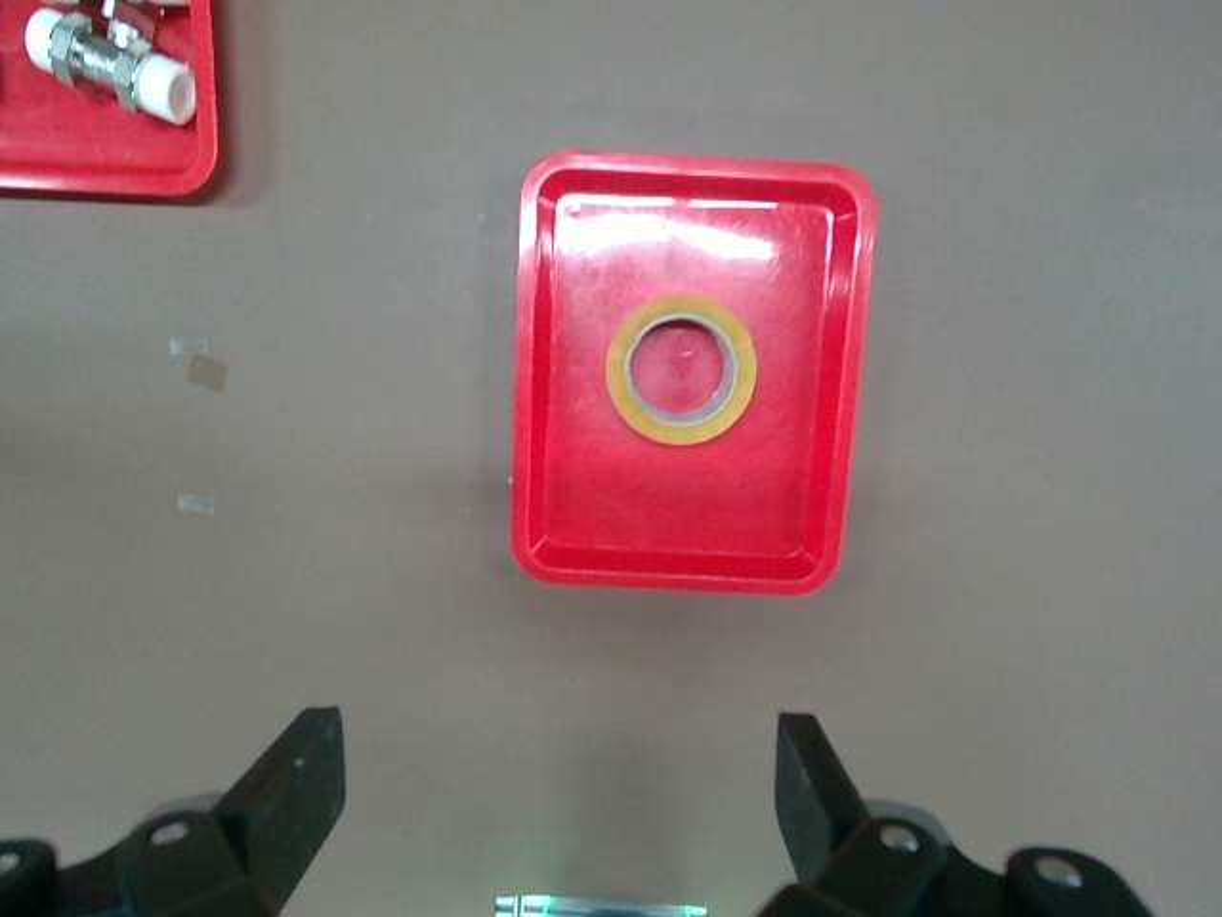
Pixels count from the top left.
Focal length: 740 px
1. Output the position of the tape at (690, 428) relative to the camera: x, y, z in millimeters, axes x right, y down, z forward.
(59, -26, 588)
